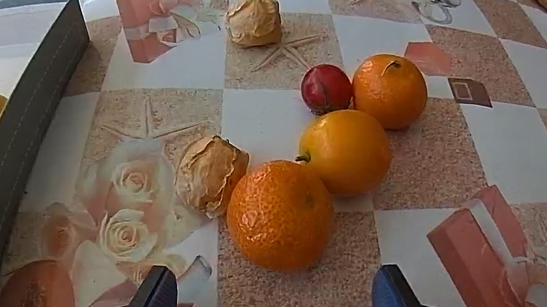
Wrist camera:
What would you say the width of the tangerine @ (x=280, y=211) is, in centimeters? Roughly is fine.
4cm
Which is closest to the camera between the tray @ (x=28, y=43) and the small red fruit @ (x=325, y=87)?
the small red fruit
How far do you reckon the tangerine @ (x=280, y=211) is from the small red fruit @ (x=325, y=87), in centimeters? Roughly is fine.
7cm
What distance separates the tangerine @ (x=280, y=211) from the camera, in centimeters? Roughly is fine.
12cm
